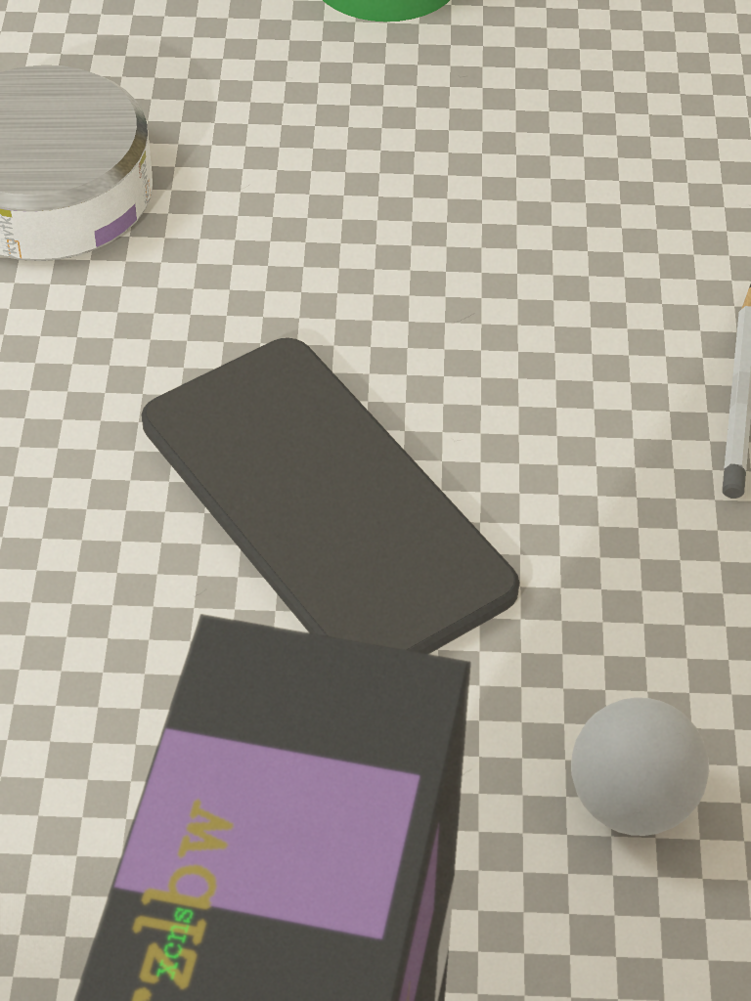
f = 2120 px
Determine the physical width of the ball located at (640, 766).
4.2 cm
